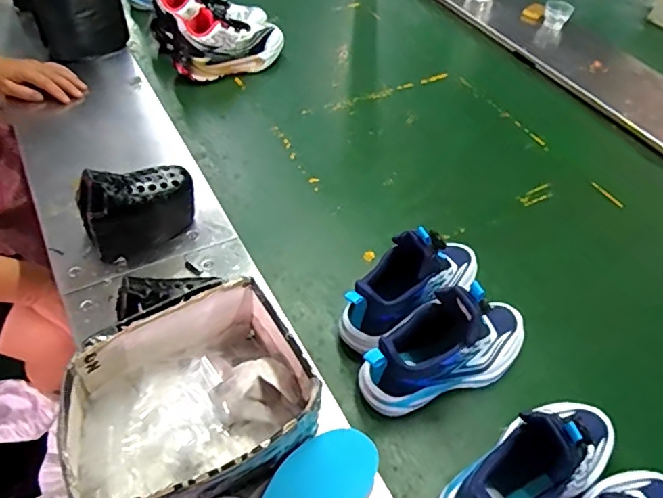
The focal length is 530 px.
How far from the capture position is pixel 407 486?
0.562 meters

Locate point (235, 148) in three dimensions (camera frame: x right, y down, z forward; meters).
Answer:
(-0.166, -0.174, 0.921)

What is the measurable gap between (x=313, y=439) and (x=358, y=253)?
0.313m

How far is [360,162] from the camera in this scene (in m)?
0.924

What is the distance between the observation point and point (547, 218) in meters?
0.866

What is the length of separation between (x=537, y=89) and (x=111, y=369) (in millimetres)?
1005

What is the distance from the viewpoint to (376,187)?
0.877 metres

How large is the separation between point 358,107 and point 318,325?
523mm

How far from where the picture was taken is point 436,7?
4.587ft

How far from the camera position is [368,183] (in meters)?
0.885

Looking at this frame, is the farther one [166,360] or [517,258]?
[517,258]

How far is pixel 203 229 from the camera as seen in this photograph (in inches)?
29.15

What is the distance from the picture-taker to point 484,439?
1.960ft

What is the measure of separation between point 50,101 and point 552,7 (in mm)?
1101

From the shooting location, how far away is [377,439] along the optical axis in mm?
595

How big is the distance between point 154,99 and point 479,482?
80.0 centimetres

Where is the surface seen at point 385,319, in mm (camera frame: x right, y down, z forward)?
(63, 83, 628)

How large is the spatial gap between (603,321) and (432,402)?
30.5 cm

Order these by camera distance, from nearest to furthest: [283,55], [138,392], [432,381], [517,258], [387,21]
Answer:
[138,392] → [432,381] → [517,258] → [283,55] → [387,21]

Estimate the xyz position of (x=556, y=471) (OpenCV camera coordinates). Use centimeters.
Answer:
(20.2, 20.0, 47.9)

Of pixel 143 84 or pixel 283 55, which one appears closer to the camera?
pixel 143 84

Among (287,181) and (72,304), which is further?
(287,181)

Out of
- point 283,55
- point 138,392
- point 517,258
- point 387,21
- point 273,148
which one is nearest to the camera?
point 138,392
